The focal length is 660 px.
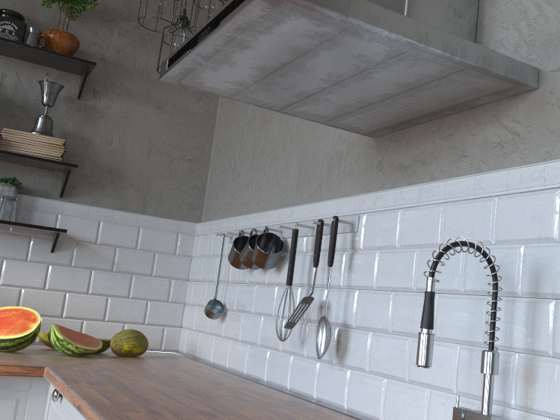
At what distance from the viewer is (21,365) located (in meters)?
2.32

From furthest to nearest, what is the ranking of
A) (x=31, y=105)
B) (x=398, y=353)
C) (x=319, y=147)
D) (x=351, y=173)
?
(x=31, y=105)
(x=319, y=147)
(x=351, y=173)
(x=398, y=353)

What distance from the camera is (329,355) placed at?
2096 mm

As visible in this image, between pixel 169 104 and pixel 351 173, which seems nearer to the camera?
pixel 351 173

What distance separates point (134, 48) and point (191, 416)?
233 cm

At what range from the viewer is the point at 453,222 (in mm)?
1659

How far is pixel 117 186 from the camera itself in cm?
339

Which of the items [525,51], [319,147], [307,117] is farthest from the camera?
[319,147]

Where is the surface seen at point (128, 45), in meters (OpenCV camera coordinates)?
(-0.77, -0.84, 3.47)

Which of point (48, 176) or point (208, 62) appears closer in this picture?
point (208, 62)

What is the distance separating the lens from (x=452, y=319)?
160cm

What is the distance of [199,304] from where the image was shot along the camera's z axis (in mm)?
3269

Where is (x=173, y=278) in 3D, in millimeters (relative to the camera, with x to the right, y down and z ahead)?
(-535, 347, 3441)

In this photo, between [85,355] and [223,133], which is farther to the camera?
[223,133]

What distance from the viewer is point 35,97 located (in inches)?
128

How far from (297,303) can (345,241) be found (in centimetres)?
36

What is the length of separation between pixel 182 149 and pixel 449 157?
203 centimetres

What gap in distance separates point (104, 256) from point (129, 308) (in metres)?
0.28

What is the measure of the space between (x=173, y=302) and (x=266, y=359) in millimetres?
1055

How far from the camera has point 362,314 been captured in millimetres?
1962

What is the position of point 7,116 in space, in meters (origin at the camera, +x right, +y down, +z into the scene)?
(-1.25, -0.43, 3.21)

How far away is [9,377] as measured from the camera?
2337 mm

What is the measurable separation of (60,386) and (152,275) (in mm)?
1371
